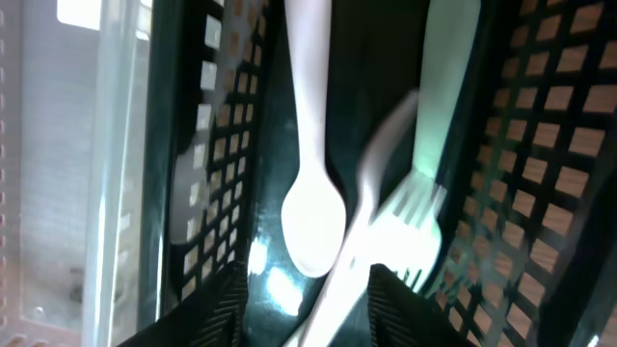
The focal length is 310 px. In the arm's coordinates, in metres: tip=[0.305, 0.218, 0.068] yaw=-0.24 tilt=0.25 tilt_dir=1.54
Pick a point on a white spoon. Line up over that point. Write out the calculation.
White spoon: pixel (313, 215)
Spot straight below the gripper: (313, 212)
Offset right in the picture ~ 0.000 m
Offset up in the picture ~ -0.002 m
Picture right, in the arm's axes = (cos(yaw), sin(yaw)) = (cos(-0.24), sin(-0.24)) = (0.971, -0.238)
Picture up, in the arm's axes = (-sin(yaw), cos(yaw)) = (0.238, 0.971)
Move = offset right * picture right + offset up * picture up = 0.000 * (0.971, -0.238) + (-0.002) * (0.238, 0.971) = (0.000, -0.002) m
Target = tip + move = (0.305, 0.218) + (0.000, -0.002) = (0.305, 0.216) m
Length of the move = sqrt(0.000**2 + (-0.002)**2) = 0.002 m
Lined up to begin with (within 0.02 m)? 0.002 < 0.02, so yes
